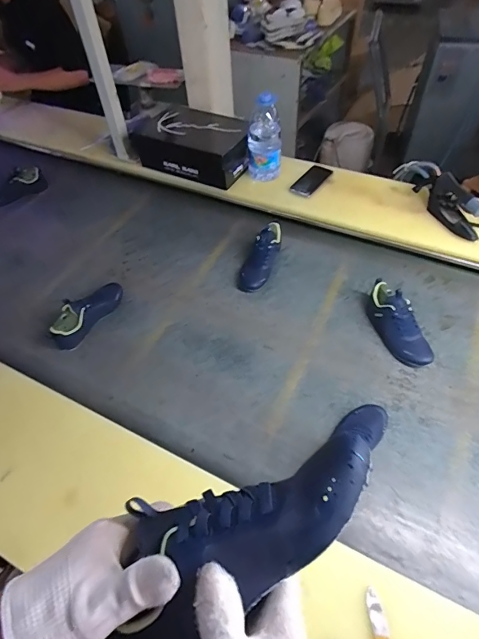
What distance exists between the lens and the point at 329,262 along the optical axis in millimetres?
1123

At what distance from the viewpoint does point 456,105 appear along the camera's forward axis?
6.258ft

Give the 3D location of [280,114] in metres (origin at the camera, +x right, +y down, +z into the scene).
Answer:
(0.228, -1.127, 2.187)

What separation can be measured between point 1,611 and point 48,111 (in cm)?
183.2

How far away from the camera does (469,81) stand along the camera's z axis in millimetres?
1863

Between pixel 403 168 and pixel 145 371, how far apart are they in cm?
104.2

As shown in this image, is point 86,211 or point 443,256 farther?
point 86,211

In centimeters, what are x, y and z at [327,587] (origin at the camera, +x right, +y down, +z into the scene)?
(13.5, 41.0, 60.8)

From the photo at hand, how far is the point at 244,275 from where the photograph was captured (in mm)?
1068

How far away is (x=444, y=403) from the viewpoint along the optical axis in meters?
0.84

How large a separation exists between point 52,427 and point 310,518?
74.8cm

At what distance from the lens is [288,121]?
222.9 centimetres

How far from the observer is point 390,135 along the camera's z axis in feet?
7.99

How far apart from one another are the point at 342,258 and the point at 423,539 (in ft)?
2.34

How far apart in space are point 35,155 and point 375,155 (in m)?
1.96

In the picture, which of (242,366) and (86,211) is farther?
(86,211)

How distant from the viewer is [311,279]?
1081 mm

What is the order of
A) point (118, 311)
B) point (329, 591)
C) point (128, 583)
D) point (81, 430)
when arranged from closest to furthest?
point (128, 583), point (329, 591), point (81, 430), point (118, 311)

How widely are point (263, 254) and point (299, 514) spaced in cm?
86.2

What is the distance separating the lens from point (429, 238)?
1112 millimetres

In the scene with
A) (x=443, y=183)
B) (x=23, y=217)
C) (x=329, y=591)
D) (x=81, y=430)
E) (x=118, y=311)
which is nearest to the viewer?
(x=329, y=591)

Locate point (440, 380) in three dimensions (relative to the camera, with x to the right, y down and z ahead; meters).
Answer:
(0.444, 0.135, 0.877)

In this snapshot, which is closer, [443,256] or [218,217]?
[443,256]
